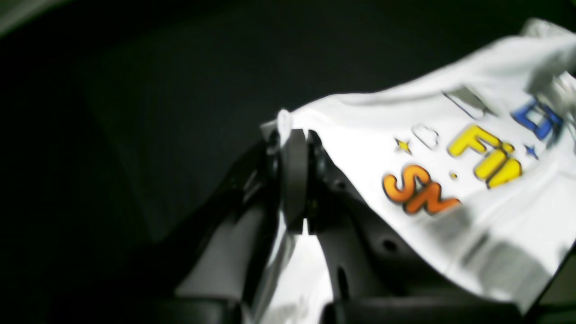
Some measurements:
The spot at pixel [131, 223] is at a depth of 246 mm.
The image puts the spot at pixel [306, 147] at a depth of 102 mm.
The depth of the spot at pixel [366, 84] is 351 mm.
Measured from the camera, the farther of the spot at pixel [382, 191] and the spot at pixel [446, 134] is the spot at pixel [446, 134].
